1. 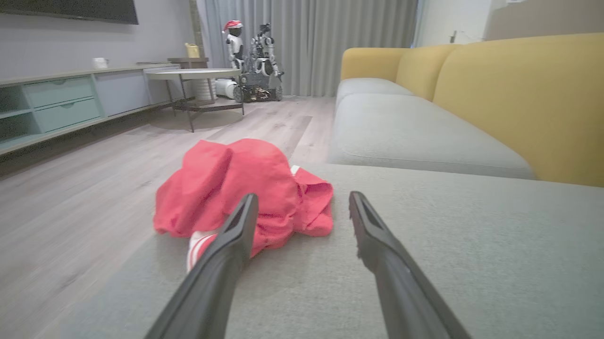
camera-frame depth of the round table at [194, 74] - 5.8 feet.
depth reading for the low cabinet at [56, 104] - 4.5 feet.
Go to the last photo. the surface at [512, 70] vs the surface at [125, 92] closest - The surface at [512, 70].
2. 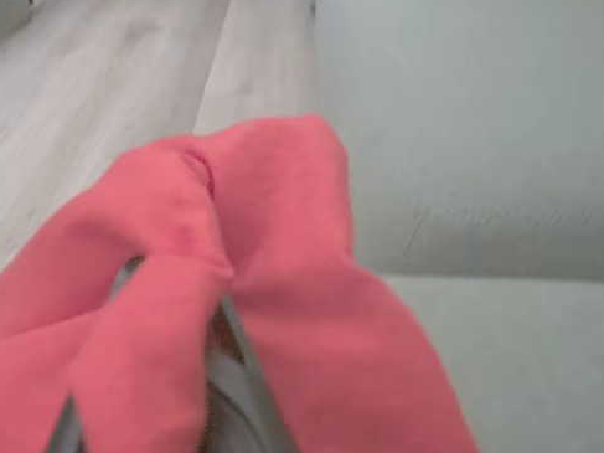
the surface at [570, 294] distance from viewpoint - 1.3 feet.
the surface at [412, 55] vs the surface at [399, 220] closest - The surface at [399, 220].
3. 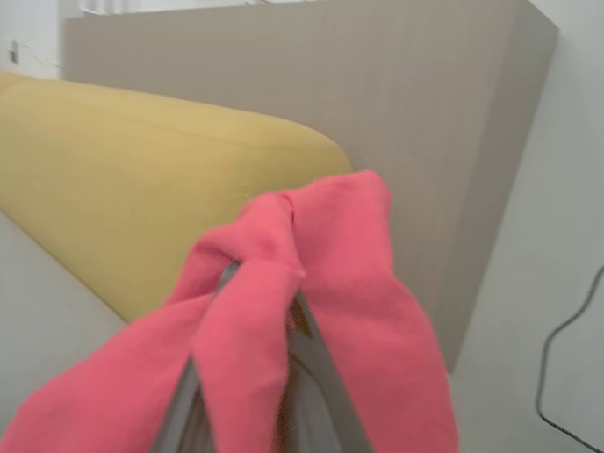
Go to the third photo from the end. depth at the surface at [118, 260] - 2.4 feet.
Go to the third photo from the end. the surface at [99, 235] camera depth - 2.7 feet.
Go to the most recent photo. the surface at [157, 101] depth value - 2.5 feet.
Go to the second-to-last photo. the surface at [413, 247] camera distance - 1.7 feet.
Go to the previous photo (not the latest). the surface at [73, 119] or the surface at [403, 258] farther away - The surface at [73, 119].
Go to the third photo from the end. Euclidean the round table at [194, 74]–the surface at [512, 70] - 6.3 feet.
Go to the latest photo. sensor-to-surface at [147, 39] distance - 3.8 feet.
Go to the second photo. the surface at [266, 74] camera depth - 5.1 feet.
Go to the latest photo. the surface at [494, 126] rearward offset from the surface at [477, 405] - 0.4 feet.
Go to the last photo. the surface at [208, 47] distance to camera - 3.3 feet.
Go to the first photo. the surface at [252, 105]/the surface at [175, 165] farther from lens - The surface at [252, 105].
